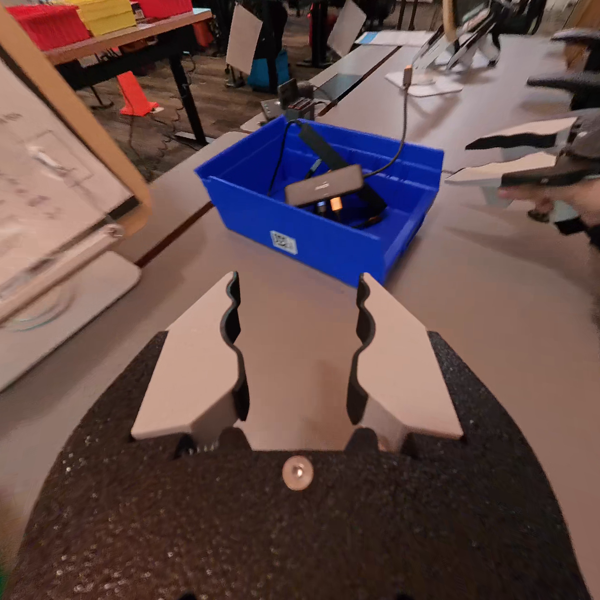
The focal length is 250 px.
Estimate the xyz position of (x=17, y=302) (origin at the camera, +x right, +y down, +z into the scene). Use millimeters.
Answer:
(-253, 2, 226)

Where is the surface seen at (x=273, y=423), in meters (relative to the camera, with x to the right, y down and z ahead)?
(-0.027, 0.125, 0.254)

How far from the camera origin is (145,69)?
3502mm

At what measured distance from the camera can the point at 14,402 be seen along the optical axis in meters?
0.278

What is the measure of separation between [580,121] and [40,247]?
557 millimetres

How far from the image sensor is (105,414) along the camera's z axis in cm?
6.4

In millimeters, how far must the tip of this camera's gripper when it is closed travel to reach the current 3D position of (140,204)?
272

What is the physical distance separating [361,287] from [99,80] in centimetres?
187.2

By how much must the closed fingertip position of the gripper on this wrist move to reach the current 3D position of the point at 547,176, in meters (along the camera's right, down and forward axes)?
(0.242, -0.106, 0.093)

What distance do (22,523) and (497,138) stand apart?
628 millimetres

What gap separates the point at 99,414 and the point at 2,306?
10.26 inches

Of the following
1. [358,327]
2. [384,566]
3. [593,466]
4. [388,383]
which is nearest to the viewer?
[384,566]

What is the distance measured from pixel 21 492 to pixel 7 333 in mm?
205

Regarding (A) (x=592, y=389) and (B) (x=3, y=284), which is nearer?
(B) (x=3, y=284)

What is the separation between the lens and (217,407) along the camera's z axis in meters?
0.066

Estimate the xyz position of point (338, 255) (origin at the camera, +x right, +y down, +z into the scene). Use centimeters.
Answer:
(4.7, -5.5, 31.2)

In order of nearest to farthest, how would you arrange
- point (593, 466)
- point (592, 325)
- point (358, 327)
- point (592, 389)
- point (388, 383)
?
1. point (388, 383)
2. point (358, 327)
3. point (593, 466)
4. point (592, 389)
5. point (592, 325)

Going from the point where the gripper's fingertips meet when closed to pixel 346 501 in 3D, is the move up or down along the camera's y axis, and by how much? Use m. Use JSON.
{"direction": "down", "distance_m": 0.051}

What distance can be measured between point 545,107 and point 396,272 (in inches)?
29.88

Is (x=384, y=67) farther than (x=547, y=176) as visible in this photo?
Yes

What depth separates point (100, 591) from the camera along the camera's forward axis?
3.7 cm

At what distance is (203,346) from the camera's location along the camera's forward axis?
85mm

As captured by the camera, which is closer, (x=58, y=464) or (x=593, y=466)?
(x=58, y=464)

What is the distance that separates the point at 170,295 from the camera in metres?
0.354

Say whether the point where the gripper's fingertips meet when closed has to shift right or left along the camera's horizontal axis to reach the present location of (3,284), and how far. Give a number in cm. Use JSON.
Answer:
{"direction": "left", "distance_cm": 26.6}

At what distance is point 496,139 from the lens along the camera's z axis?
311mm

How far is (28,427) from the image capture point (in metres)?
0.262
